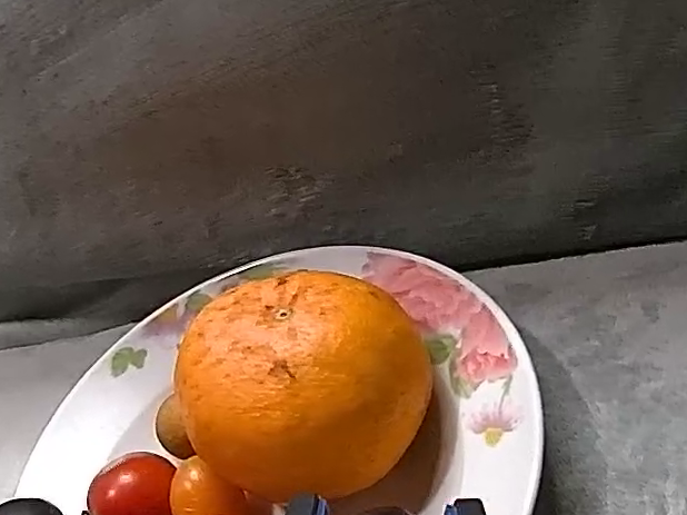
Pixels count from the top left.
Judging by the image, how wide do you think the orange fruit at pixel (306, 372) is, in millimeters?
It's about 70 millimeters across.
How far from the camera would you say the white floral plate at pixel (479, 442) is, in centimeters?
Estimated at 18.2 centimeters.
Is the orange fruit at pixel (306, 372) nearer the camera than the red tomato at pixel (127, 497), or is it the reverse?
The orange fruit is nearer.
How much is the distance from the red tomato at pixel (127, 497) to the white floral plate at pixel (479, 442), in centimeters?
I get 11.1 centimeters.
